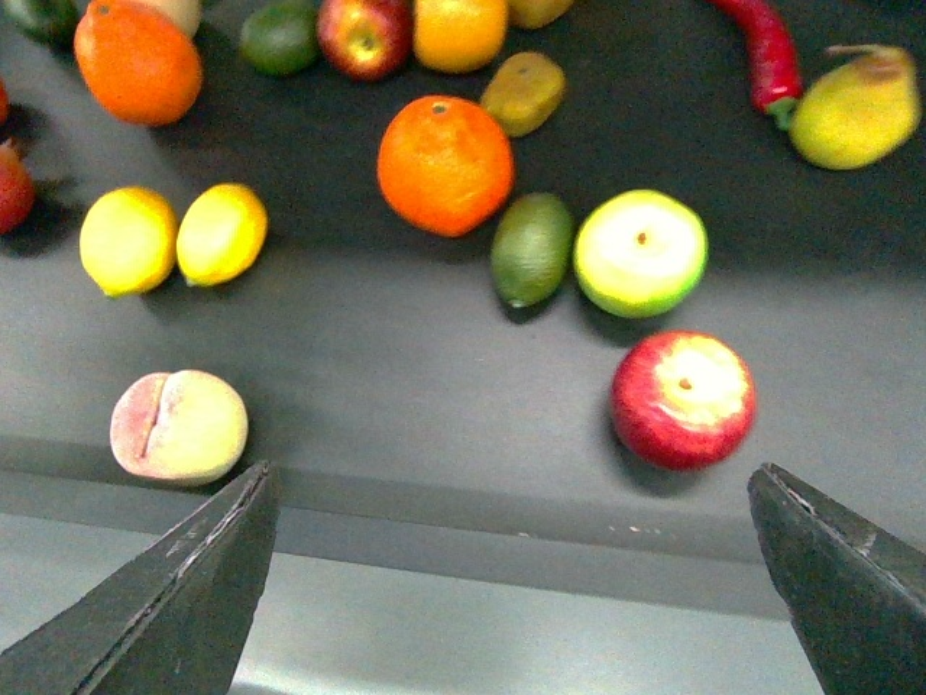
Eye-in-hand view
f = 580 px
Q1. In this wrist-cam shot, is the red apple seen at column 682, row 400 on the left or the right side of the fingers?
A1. right

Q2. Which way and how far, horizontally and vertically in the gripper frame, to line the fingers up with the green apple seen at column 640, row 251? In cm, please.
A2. right: 10.4 cm, down: 5.8 cm

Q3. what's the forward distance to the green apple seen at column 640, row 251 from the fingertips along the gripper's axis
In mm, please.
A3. approx. 276 mm

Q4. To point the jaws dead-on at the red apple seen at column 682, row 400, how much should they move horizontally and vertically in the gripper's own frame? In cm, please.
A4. right: 11.5 cm, down: 11.6 cm

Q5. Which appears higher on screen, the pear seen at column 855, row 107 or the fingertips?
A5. the pear seen at column 855, row 107

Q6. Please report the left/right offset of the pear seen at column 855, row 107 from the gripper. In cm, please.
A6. right: 26.5 cm

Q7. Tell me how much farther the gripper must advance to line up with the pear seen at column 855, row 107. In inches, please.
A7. approx. 14.0 in

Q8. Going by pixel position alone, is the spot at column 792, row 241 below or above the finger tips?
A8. above

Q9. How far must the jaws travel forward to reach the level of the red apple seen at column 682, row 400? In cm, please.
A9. approx. 19.3 cm

